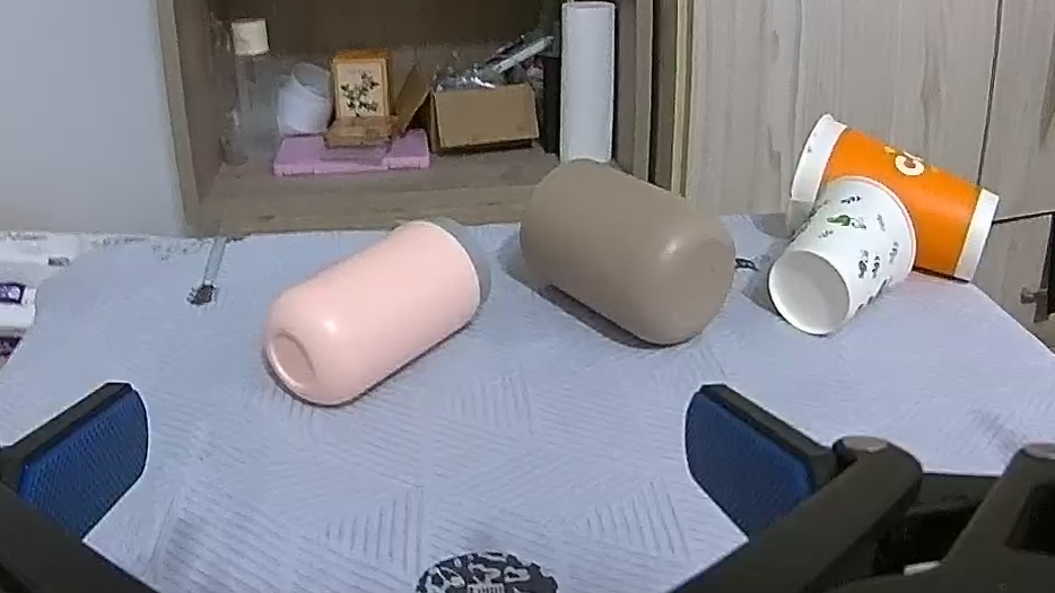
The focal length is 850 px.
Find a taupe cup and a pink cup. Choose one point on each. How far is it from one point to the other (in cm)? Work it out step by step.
Taupe cup: at (626, 251), depth ≈ 41.6 cm
Pink cup: at (372, 312), depth ≈ 39.1 cm
Difference in the image plane ≈ 13.0 cm
Depth difference = 41.6 - 39.1 = 2.5 cm
Total distance = √(difference in the image plane² + depth difference²) = √(13.0² + 2.5²) = 13.2 cm
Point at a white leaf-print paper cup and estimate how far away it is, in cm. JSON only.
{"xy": [843, 258], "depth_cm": 40.7}
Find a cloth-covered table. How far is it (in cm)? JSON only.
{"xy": [509, 468], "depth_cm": 34.7}
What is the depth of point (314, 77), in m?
1.050
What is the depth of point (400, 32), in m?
1.090
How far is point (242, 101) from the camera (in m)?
0.994
